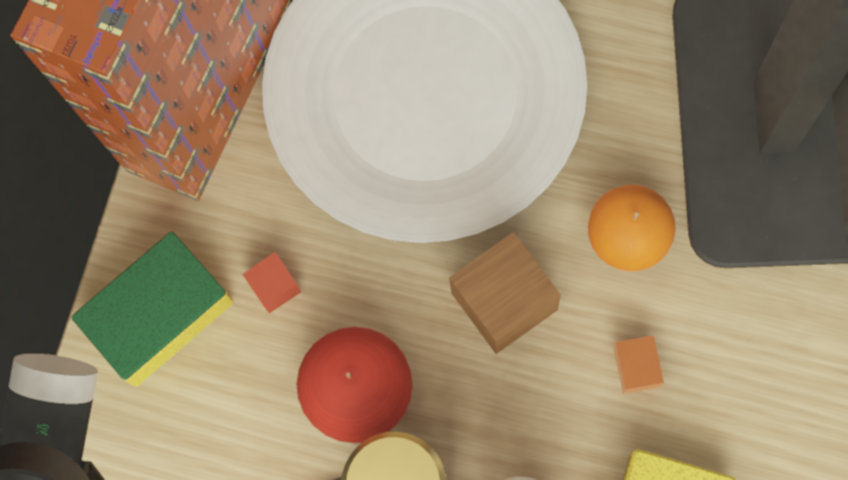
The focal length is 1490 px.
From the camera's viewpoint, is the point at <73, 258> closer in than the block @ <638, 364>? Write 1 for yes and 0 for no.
0
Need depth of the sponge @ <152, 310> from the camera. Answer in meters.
1.041 m
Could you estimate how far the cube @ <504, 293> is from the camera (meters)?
1.015 m
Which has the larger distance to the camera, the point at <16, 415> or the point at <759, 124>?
the point at <759, 124>
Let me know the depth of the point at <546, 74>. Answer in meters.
1.096 m
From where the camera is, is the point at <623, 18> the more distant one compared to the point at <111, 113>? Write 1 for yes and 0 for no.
1
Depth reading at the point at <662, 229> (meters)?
1.025 m
